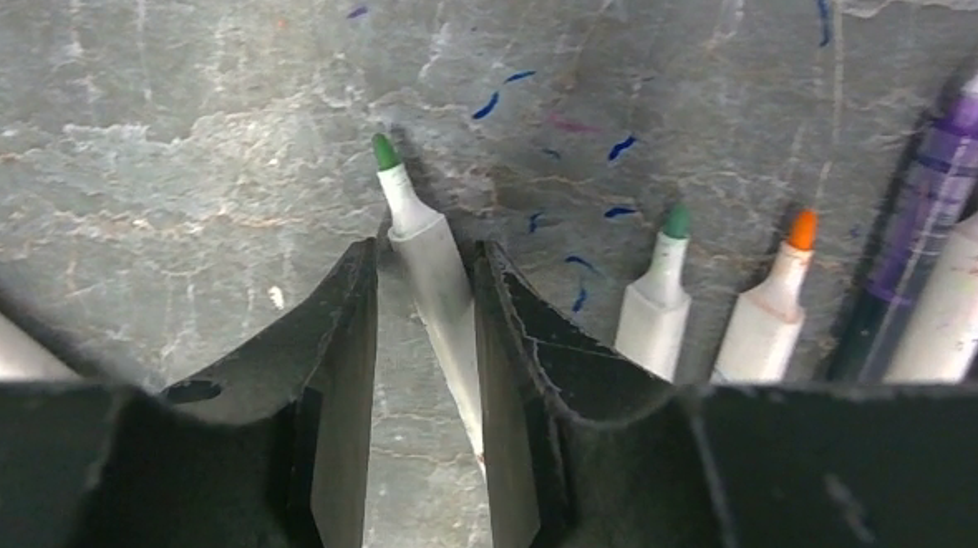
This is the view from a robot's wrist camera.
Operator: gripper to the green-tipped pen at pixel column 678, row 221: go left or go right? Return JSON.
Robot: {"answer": "right"}
